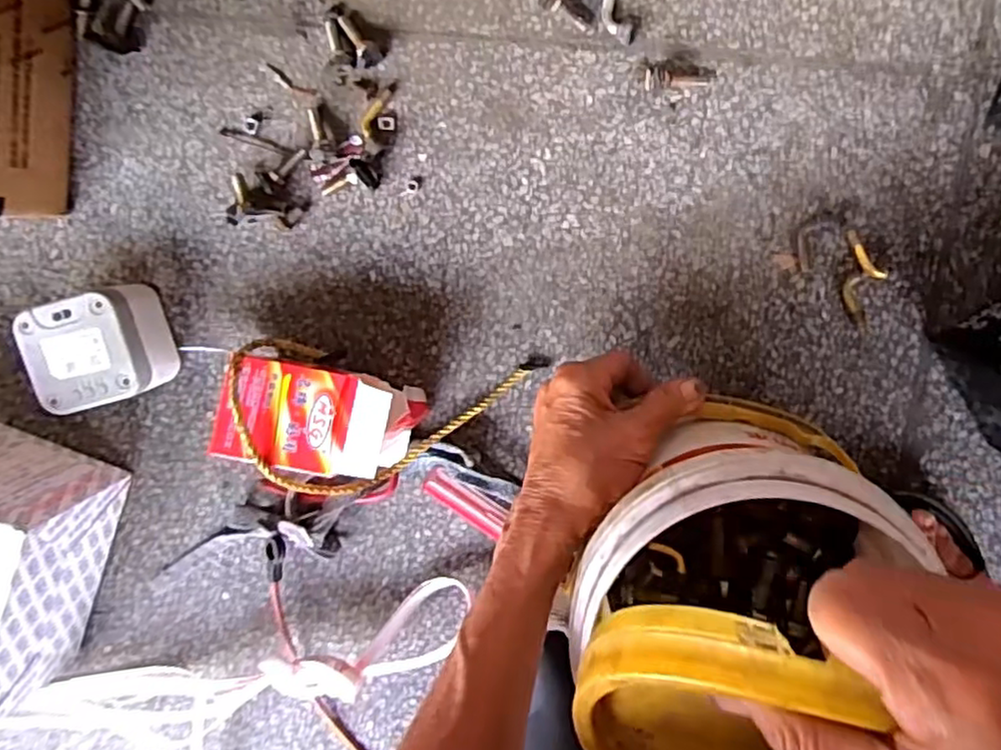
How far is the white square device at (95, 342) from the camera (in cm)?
43.9
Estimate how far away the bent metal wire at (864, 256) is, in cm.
42.5
